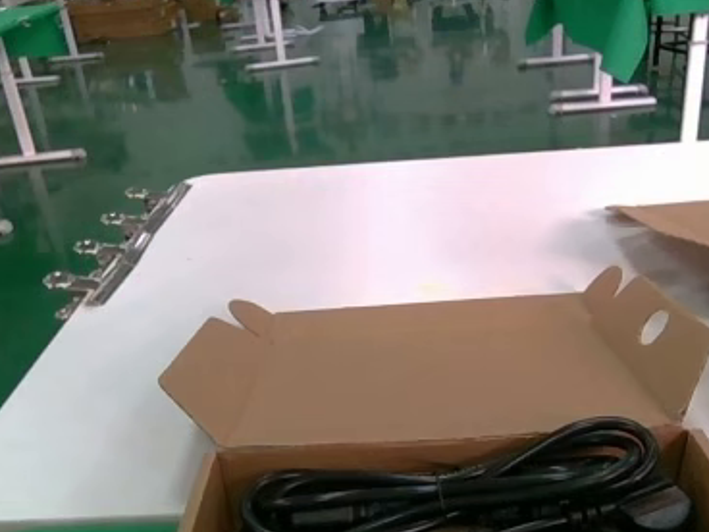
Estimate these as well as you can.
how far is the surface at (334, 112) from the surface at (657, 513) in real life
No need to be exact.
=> Approximately 132 inches.
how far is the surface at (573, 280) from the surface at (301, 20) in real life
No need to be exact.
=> Approximately 201 inches.
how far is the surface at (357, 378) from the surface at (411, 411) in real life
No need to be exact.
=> Approximately 2 inches.
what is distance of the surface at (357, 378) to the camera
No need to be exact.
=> The surface at (357, 378) sits about 18 inches away.
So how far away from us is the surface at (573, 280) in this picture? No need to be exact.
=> About 23 inches.
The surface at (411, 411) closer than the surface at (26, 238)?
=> yes
